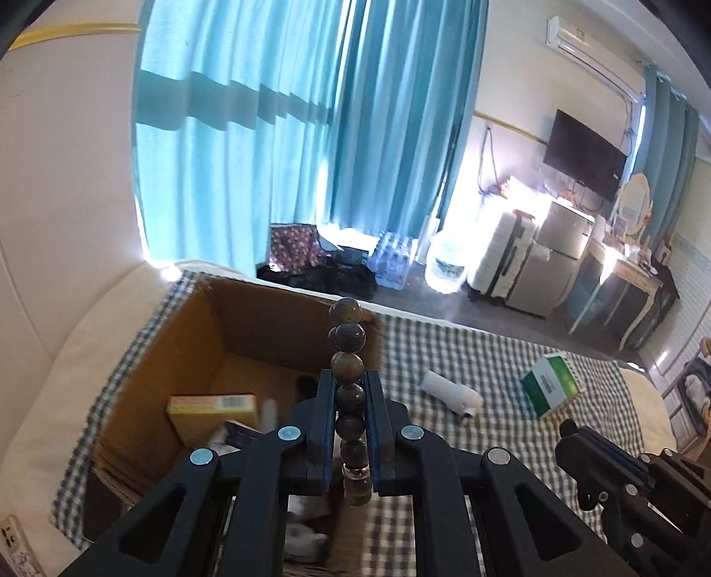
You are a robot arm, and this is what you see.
The estimated depth of the open cardboard box at [210, 341] from the camera is 13.0 inches.
The picture puts point [533, 205] at a depth of 56.7 inches.
The estimated depth of the yellow packet at [210, 405] from the camera is 10.0 inches.
The picture puts point [462, 412] at a depth of 14.3 inches.
